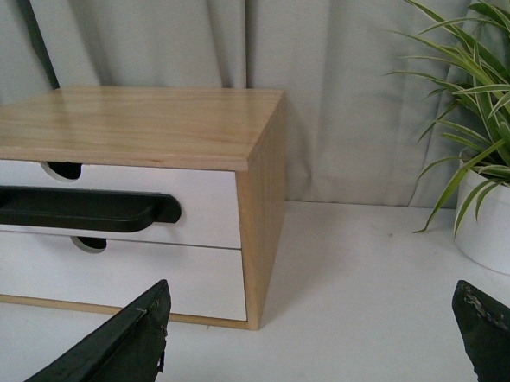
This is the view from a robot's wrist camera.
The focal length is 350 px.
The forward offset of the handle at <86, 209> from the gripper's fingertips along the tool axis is 7.3 inches.
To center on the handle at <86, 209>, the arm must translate left.
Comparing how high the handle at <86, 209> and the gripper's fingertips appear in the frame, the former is higher.
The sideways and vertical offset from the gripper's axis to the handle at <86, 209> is 6.9 inches to the left and 3.1 inches down.
